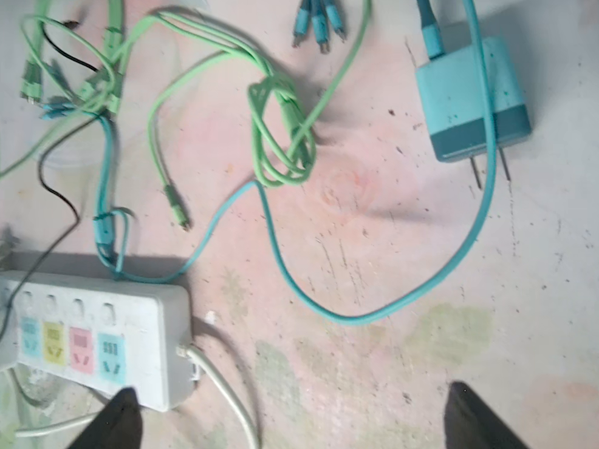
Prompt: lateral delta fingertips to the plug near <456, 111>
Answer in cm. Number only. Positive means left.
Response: -7.9

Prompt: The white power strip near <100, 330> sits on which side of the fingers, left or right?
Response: left

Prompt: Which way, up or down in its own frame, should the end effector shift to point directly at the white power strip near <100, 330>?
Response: down

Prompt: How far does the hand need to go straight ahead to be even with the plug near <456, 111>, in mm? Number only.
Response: 116

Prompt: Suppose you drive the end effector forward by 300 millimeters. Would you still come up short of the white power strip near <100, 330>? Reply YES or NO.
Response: NO.

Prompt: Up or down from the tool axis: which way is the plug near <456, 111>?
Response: up

